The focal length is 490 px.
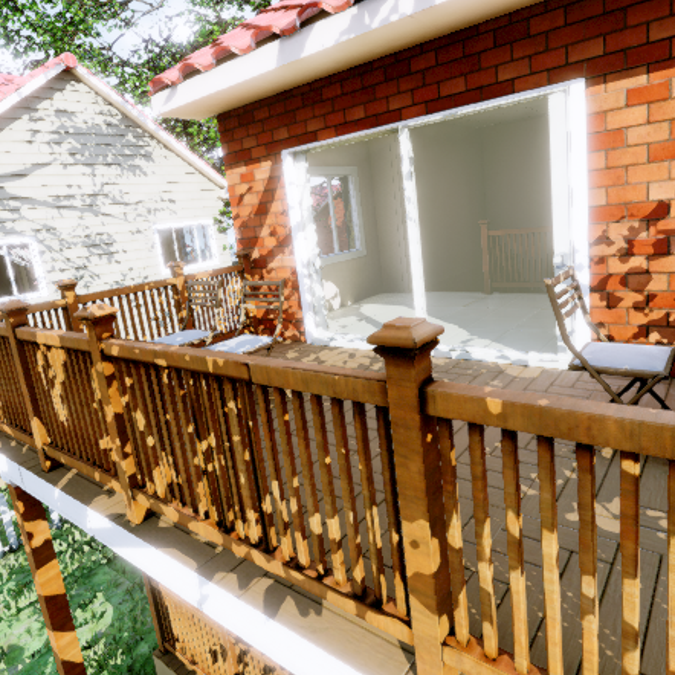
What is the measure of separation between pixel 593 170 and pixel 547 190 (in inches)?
262

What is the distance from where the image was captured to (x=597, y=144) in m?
3.30

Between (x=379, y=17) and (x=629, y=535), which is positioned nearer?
(x=629, y=535)

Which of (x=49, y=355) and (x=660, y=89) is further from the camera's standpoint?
(x=660, y=89)

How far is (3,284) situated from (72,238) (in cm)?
376

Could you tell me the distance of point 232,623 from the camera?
2.04 m

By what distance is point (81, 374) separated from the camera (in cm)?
263

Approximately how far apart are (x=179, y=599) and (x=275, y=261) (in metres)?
3.58

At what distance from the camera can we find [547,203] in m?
9.43

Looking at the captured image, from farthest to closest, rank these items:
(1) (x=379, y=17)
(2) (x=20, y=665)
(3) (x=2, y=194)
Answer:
1. (3) (x=2, y=194)
2. (2) (x=20, y=665)
3. (1) (x=379, y=17)

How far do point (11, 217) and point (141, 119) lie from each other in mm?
4156

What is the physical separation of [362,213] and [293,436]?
17.2ft

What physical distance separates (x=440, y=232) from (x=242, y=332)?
180 inches

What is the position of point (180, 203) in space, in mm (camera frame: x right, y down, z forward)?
(-4577, -3975, 14324)

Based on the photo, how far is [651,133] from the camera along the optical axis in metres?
3.09

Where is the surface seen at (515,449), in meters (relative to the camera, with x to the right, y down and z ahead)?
(0.41, 0.26, 1.14)

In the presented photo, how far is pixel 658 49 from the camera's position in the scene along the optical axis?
9.65 ft

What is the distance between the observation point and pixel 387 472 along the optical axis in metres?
1.40

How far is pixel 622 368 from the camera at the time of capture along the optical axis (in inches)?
94.5

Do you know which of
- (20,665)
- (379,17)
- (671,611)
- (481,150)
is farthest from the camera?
(481,150)

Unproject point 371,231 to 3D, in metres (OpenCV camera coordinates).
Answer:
(0.58, -1.78, 7.98)

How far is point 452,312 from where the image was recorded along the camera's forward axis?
6.26m

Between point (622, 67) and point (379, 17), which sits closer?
point (622, 67)
